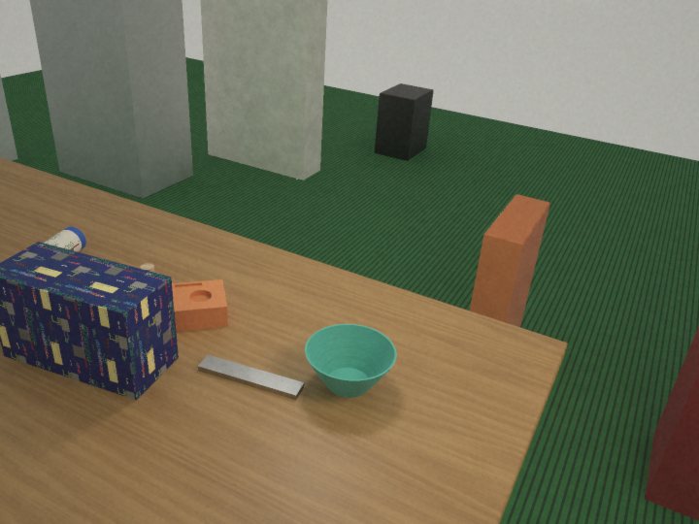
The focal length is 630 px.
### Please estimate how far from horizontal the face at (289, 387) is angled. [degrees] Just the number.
1

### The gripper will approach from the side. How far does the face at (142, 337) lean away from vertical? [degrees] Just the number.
0

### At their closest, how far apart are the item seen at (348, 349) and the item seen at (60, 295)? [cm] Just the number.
19.8

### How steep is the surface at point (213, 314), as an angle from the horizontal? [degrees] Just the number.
90

